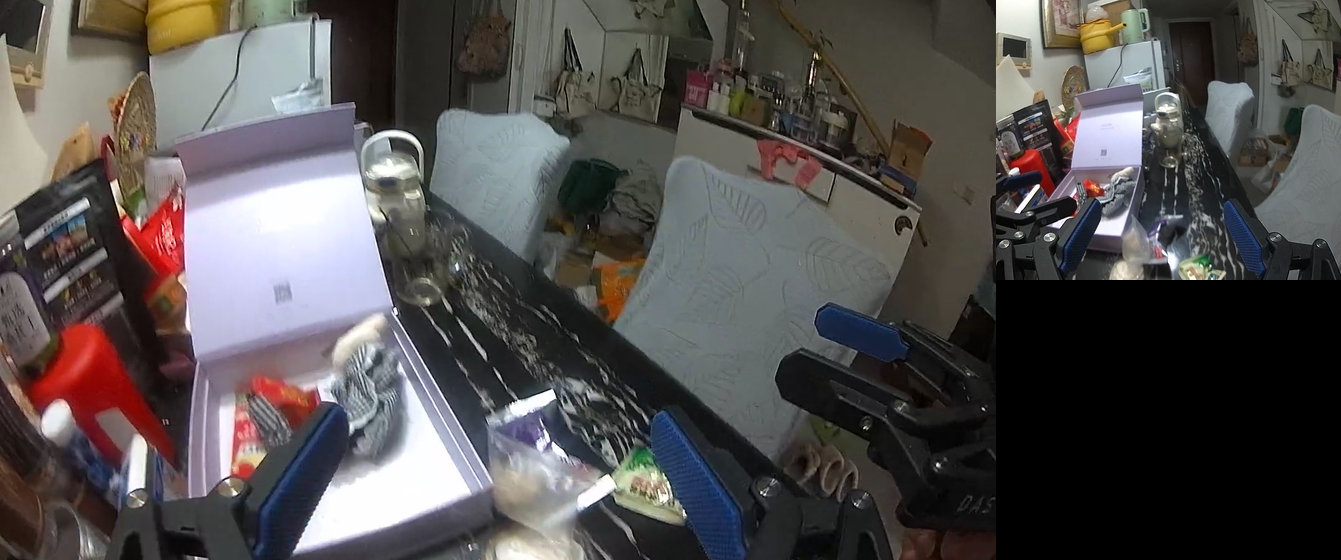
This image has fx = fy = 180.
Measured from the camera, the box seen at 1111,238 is 26.8 cm away.
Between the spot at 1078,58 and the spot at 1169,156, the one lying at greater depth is the spot at 1078,58.
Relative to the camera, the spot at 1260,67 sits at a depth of 166.7 cm.
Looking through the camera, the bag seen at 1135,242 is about 24.4 cm away.
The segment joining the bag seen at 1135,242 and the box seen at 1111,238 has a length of 5.4 cm.
